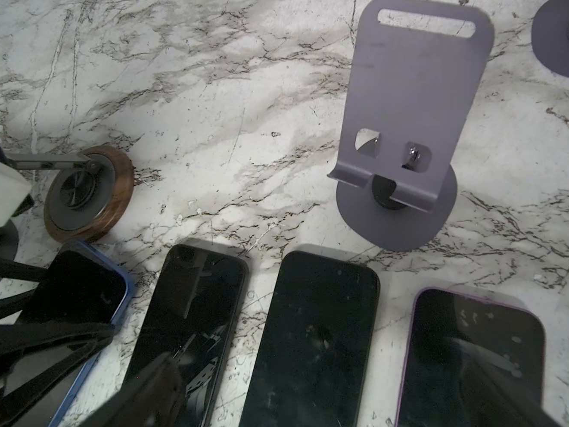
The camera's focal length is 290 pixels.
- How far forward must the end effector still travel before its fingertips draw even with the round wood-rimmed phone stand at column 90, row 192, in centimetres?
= 18.1
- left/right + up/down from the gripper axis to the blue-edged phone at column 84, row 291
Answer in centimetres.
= left: 19.4; down: 7.2
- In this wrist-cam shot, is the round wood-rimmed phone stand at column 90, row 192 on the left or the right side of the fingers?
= left
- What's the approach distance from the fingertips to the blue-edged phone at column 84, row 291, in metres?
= 0.118
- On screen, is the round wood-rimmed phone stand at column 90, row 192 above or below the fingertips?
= above
